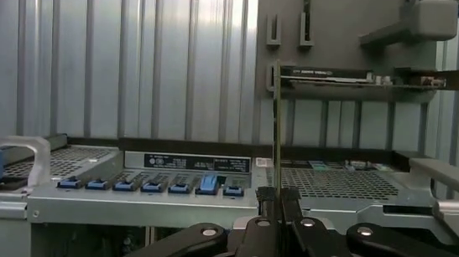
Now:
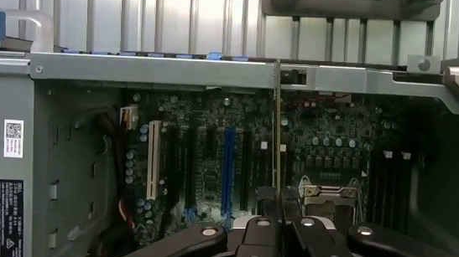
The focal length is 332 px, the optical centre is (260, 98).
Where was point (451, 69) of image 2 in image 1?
[440, 203]
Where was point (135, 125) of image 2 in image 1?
hidden
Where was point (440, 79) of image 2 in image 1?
[430, 210]
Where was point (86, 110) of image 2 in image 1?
hidden
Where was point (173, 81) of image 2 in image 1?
[168, 225]
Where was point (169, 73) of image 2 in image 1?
[164, 217]
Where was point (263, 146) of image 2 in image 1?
hidden
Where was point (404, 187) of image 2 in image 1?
out of view
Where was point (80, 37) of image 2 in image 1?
[78, 120]
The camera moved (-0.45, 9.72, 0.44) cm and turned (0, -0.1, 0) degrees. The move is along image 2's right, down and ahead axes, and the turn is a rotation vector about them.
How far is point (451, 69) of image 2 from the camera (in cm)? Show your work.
In image 1: (440, 203)
Lens distortion: small
Corrected for the turn = (440, 203) rotated by (0, 0.1, 0) degrees = (441, 203)
Shift in y = 203 - 69 = 134 px
Pixels from centre = 203 - 98 = 105 px
Depth = (focal length * move down - pixels from centre * move ahead) / shift = (332 * 9.72 - 105 * 0.44) / 134 = (3227.04 - 46.2) / 134 = 3180.84 / 134 = 23.7 cm
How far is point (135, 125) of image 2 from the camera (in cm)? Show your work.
In image 1: hidden, so can't triangulate
Estimated depth ~ 36.1 cm
